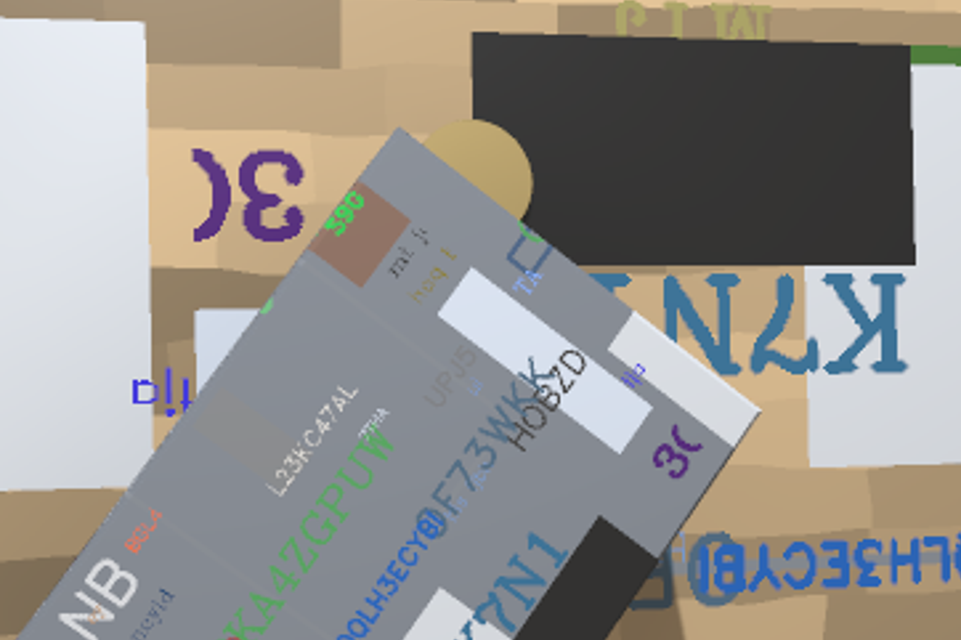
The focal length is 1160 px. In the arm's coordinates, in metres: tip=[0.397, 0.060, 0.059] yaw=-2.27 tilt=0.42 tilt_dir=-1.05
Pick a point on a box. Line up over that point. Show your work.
Box: at (367, 561)
Where the gripper would land: (370, 561)
Error right in the picture ≈ 0.000 m
Error up in the picture ≈ 0.000 m
Picture right, in the arm's axes = (cos(yaw), sin(yaw)) = (cos(-2.27), sin(-2.27)) = (-0.644, -0.765)
Picture up, in the arm's axes = (-sin(yaw), cos(yaw)) = (0.765, -0.644)
Move = error right · picture right + error up · picture up = 0.000 · (-0.644, -0.765) + 0.000 · (0.765, -0.644) = (0.000, 0.000) m
Target = tip + move = (0.397, 0.060) + (0.000, 0.000) = (0.397, 0.060) m
Length of the move = √(0.000² + 0.000²) = 0.000 m
Already lined up (within 0.02 m)? 0.000 < 0.02, so yes
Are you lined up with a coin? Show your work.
Coin: at (487, 160)
Where the gripper would land: (370, 561)
Error right in the picture ≈ 0.029 m
Error up in the picture ≈ 0.061 m
Picture right, in the arm's axes = (cos(yaw), sin(yaw)) = (cos(-2.27), sin(-2.27)) = (-0.644, -0.765)
Picture up, in the arm's axes = (-sin(yaw), cos(yaw)) = (0.765, -0.644)
Move = error right · picture right + error up · picture up = 0.029 · (-0.644, -0.765) + 0.061 · (0.765, -0.644) = (0.028, -0.061) m
Target = tip + move = (0.397, 0.060) + (0.028, -0.061) = (0.425, -0.001) m
Length of the move = √(0.028² + (-0.061)²) = 0.067 m
Lined up (within 0.02 m)? 0.067 ≥ 0.02, so no
